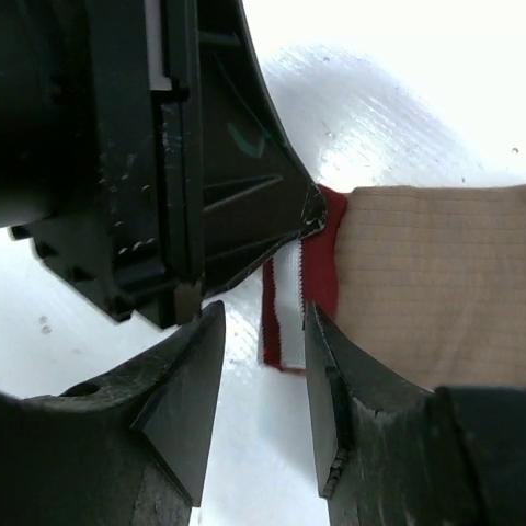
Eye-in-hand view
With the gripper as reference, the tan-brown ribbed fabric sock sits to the right.
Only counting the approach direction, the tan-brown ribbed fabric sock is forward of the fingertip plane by 0.8 inches.
